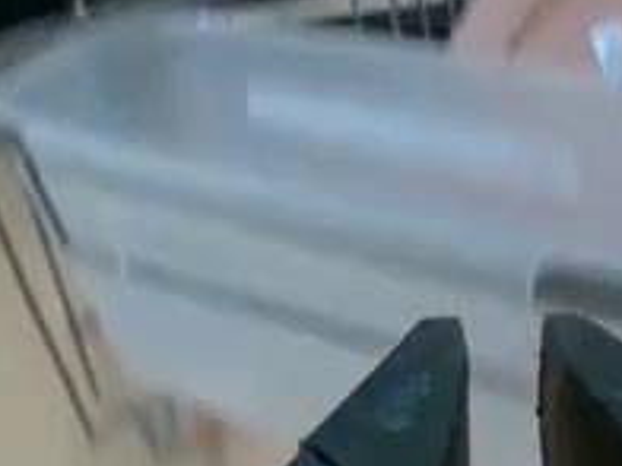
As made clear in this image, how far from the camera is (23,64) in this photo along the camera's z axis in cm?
27.5

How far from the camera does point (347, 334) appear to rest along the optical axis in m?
0.221

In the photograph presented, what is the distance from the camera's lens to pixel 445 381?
0.286 feet

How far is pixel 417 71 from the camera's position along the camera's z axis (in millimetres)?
245

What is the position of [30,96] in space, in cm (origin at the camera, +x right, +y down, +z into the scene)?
(-7.2, -3.5, 27.0)

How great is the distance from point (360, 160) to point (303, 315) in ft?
0.157

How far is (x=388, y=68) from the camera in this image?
9.84 inches

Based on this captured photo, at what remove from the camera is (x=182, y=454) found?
0.359 meters

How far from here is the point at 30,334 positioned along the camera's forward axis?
436 millimetres

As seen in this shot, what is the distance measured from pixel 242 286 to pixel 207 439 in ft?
0.474

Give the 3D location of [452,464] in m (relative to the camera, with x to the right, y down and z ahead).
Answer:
(0.011, 0.018, 0.079)

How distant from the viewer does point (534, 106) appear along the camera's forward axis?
226 millimetres

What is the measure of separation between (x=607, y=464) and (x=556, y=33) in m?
0.361

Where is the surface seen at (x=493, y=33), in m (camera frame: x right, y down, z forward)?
(0.079, -0.086, 0.435)

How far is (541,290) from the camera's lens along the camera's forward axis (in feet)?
0.576
